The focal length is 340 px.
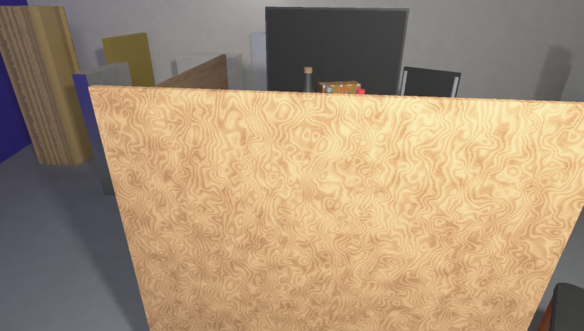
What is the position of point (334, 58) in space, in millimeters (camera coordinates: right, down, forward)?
(189, -479, 1508)

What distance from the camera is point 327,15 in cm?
144.4

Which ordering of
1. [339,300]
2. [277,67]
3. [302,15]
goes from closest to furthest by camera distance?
1. [339,300]
2. [302,15]
3. [277,67]

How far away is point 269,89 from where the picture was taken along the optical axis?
166.7 centimetres

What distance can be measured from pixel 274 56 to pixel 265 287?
1.049m

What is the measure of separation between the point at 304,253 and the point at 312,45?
3.185 feet

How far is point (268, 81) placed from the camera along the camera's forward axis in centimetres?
165.0

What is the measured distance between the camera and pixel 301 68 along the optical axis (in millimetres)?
1573

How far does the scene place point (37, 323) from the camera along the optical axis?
1.501 meters

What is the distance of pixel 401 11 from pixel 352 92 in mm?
375

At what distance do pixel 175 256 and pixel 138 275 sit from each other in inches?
6.40

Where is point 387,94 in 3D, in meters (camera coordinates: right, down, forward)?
(0.424, -0.317, 1.499)

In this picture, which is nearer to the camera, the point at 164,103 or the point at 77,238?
the point at 164,103

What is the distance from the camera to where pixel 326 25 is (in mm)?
1463

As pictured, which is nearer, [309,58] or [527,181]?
[527,181]

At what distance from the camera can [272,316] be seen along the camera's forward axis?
3.502 ft

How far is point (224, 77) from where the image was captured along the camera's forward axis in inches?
79.53
